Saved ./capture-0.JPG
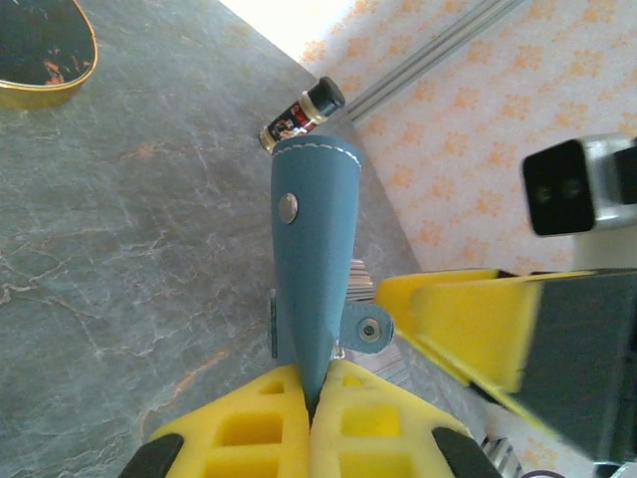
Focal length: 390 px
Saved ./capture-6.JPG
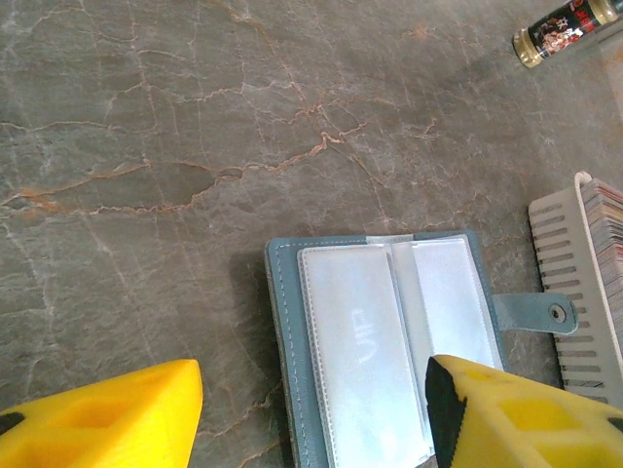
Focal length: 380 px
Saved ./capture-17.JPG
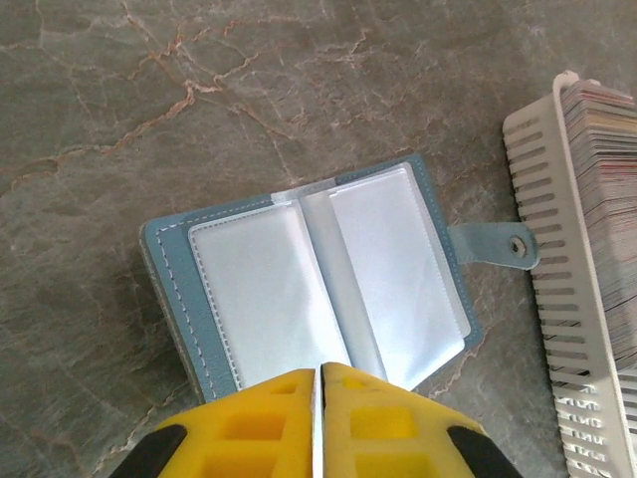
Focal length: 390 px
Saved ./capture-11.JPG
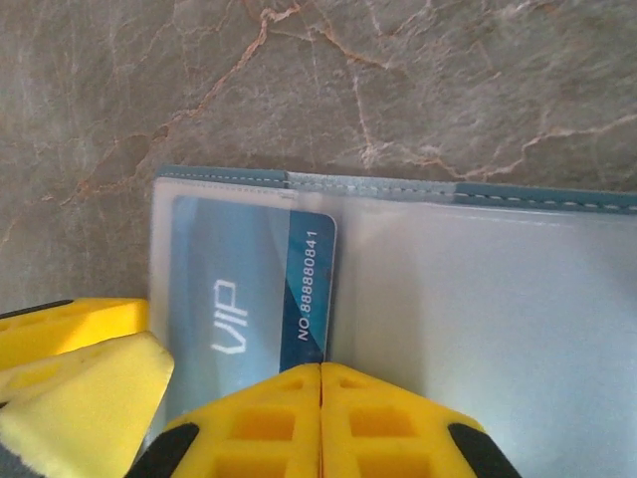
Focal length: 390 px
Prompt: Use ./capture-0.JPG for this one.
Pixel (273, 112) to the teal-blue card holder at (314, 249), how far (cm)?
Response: 49.5 cm

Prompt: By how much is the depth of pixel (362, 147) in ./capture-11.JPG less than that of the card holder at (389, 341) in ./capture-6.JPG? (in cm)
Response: 7.1 cm

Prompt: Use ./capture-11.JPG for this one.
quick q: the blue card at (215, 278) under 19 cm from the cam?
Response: Yes

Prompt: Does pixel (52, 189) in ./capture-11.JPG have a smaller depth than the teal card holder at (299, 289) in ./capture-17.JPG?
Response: No

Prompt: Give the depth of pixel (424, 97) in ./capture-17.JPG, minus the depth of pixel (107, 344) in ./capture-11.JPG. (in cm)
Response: 11.7 cm

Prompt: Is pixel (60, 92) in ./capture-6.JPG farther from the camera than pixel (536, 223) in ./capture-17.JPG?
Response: No

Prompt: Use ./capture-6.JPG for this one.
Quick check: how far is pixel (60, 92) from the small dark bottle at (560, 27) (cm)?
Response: 43.1 cm

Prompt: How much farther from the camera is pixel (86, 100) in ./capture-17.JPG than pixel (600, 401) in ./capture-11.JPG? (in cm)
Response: 5.7 cm

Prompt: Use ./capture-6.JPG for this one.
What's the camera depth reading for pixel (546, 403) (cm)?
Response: 6.7 cm

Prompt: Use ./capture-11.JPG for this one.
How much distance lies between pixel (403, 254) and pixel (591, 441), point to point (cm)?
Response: 4.8 cm

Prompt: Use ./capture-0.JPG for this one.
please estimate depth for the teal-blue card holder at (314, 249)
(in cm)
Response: 8.1 cm

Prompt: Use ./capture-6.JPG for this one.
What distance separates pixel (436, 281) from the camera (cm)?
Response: 19.7 cm

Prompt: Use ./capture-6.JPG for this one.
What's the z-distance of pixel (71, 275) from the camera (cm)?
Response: 11.0 cm

